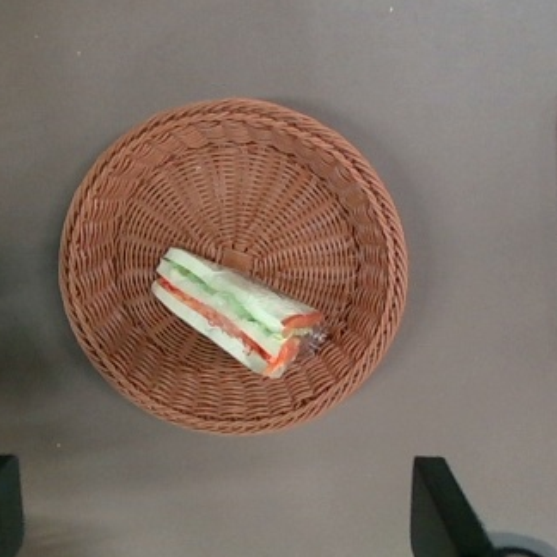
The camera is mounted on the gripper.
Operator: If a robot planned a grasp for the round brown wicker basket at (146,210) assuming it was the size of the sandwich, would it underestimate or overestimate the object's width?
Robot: Underestimate.
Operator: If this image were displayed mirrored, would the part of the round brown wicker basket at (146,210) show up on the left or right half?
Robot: Right.
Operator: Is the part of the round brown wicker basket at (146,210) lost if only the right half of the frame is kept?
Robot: Yes.
